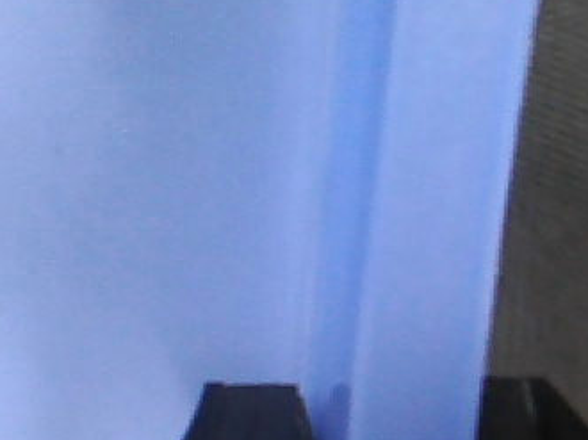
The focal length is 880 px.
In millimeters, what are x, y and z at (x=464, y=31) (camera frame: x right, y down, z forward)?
(17, -19, 87)

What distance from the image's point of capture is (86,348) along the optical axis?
0.143 meters

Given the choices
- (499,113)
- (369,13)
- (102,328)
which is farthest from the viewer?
(102,328)

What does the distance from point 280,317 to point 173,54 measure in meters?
0.045

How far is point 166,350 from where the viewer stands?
0.473 feet

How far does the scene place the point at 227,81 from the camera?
0.428 feet

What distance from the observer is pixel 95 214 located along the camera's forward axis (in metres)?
0.136

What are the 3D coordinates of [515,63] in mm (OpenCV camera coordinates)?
(22, -16, 87)

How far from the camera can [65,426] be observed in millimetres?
147

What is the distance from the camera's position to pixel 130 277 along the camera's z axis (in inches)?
5.50

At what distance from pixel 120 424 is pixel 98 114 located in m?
0.051

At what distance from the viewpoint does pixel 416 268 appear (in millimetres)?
93

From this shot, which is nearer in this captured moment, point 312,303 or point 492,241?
point 492,241

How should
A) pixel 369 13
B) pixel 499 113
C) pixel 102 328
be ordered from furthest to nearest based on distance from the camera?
1. pixel 102 328
2. pixel 369 13
3. pixel 499 113

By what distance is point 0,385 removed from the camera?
144mm

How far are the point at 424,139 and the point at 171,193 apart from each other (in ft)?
0.183

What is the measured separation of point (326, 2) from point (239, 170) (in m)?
0.028

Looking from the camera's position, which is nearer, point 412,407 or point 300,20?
point 412,407

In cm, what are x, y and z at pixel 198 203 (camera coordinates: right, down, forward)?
(-1.4, -0.2, 13.6)

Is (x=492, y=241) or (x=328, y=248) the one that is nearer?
(x=492, y=241)

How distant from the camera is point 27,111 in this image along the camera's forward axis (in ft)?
0.428

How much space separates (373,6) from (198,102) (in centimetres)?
3.1
